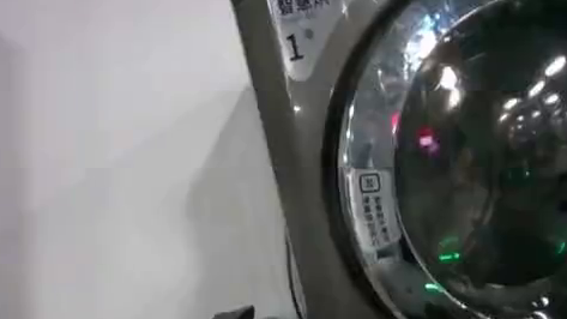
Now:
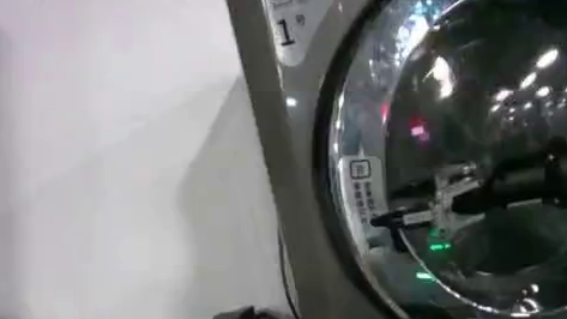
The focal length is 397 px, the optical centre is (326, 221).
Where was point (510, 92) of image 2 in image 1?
[518, 101]
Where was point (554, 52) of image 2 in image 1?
[562, 60]
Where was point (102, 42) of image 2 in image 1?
[110, 54]
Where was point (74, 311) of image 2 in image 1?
out of view
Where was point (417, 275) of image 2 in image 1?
[426, 286]
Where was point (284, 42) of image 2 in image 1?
[293, 57]
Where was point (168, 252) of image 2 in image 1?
[175, 261]
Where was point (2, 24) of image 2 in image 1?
[14, 38]
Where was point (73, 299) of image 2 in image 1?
[81, 308]
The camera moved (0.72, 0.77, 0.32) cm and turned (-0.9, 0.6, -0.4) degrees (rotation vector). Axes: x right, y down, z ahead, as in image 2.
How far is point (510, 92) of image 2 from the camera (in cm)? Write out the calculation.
Same point in image 1: (518, 101)
Lens distortion: small
Corrected for the turn = (518, 101) rotated by (0.9, -0.6, 0.4) degrees = (515, 96)
Parallax in x = 515 - 510 = 5 px, too small to triangulate
Depth ~ 58.0 cm
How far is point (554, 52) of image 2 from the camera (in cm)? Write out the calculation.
Same point in image 1: (562, 60)
Lens distortion: small
Corrected for the turn = (562, 60) rotated by (0.9, -0.6, 0.4) degrees = (559, 55)
Parallax in x = 559 - 554 = 5 px, too small to triangulate
Depth ~ 57.0 cm
